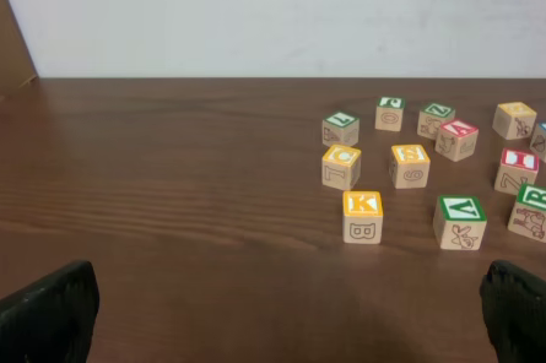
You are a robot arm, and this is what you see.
[request] Which side of the green-lettered cube at pixel (x=437, y=113) do I put my fingers on to slide it closer to the gripper, left or right, in the camera view?
A) left
B) right
[reply] B
[request] Rotating the image by a full turn, which half holds the green-lettered cube at pixel (x=437, y=113), left or right?
A) left
B) right
[reply] B
